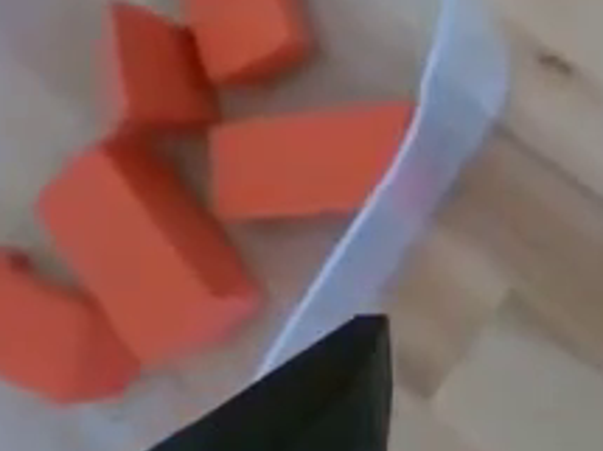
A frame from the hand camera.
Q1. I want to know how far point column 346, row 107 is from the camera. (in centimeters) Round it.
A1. It's roughly 26 centimeters from the lens.

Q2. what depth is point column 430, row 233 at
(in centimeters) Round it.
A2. Estimated at 27 centimeters.

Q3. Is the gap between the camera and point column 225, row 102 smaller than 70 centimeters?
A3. Yes.

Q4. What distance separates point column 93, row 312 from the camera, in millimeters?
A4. The camera is 284 millimeters from point column 93, row 312.

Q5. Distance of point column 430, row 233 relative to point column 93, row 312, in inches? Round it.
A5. That's roughly 4 inches.

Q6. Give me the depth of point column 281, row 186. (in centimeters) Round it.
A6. That's 27 centimeters.

